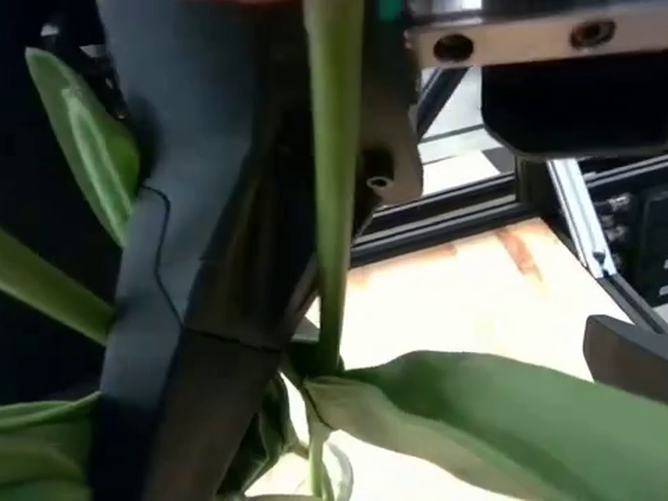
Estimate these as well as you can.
[request] Of the surface at (626, 334) and the surface at (419, 234), which lies nearer to the camera?
[reply] The surface at (626, 334)
[request] Which is more close to camera, the surface at (393, 305) or the surface at (237, 56)?
[reply] The surface at (237, 56)
[request] For my depth test, please say which of the surface at (162, 57) and the surface at (606, 260) is the farther object.
[reply] The surface at (606, 260)
[request] distance camera the surface at (188, 178)
[reply] 7cm
[request] Let me check the distance from the surface at (626, 334) to the surface at (237, 56).
[reply] 9cm
[request] what's the real distance the surface at (393, 305) to the surface at (419, 234)
[reply] 8cm
[request] Find the real distance, not the image one, between the surface at (162, 57) and the surface at (606, 260).
[reply] 37cm
